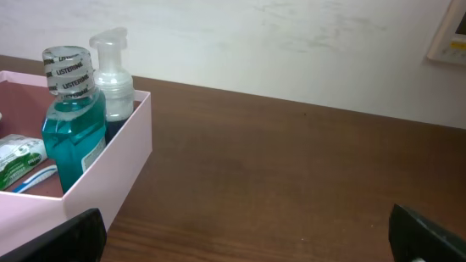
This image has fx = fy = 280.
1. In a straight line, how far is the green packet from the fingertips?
roughly 32.7cm
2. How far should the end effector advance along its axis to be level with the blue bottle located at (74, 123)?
11.6cm ahead.
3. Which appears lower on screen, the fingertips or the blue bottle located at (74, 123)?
In the camera image, the fingertips appear lower than the blue bottle located at (74, 123).
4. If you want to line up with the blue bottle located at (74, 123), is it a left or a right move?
Left!
